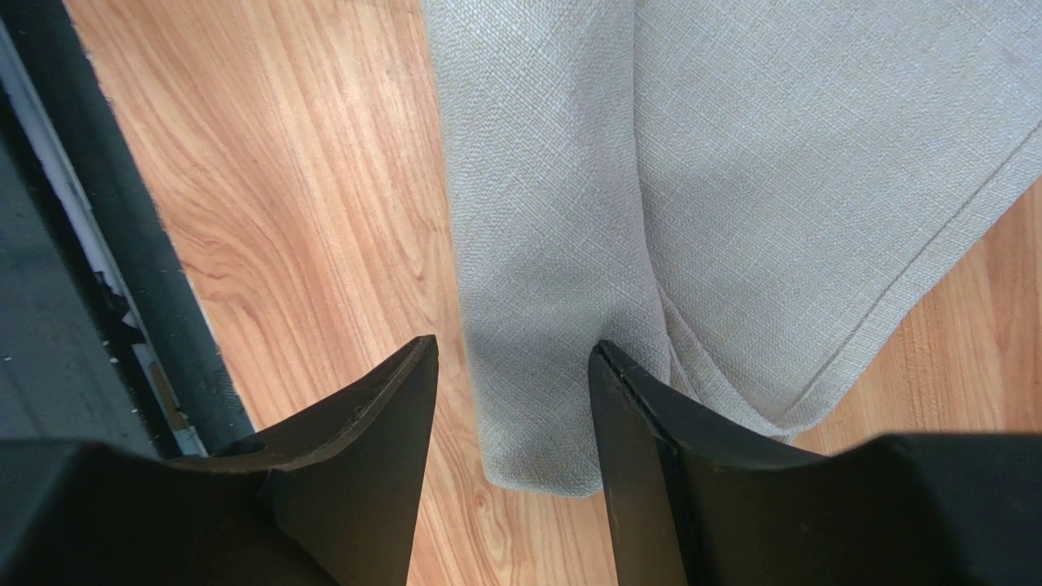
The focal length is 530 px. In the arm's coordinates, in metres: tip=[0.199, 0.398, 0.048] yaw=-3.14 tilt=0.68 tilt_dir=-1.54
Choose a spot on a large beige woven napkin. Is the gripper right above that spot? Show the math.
Large beige woven napkin: at (736, 165)
Where the gripper would land: (512, 350)
Error right in the picture: about 0.069 m
Error up in the picture: about 0.052 m
Picture right, in the arm's axes = (cos(yaw), sin(yaw)) = (cos(-3.14), sin(-3.14)) = (-1.000, -0.002)
Picture up, in the arm's axes = (-sin(yaw), cos(yaw)) = (0.002, -1.000)
Move = error right * picture right + error up * picture up = 0.069 * (-1.000, -0.002) + 0.052 * (0.002, -1.000) = (-0.069, -0.052) m
New position = tip + move = (0.199, 0.398) + (-0.069, -0.052) = (0.130, 0.346) m
Length of the move = sqrt((-0.069)^2 + (-0.052)^2) = 0.086 m
Lined up (within 0.02 m)? 0.086 >= 0.02, so no
